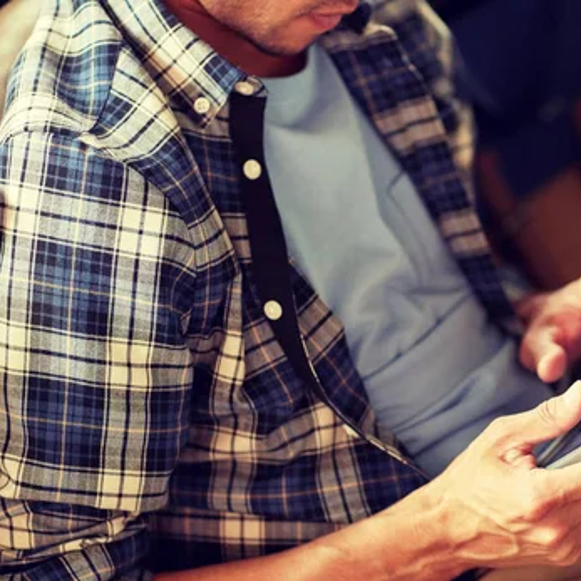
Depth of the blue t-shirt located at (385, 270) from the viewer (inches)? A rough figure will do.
about 44 in
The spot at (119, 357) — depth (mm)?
about 962 mm
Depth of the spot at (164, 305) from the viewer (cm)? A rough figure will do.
about 97 cm
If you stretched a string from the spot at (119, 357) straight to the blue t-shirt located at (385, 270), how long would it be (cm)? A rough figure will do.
about 22 cm
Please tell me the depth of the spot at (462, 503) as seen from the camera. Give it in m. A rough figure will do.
about 1.02 m
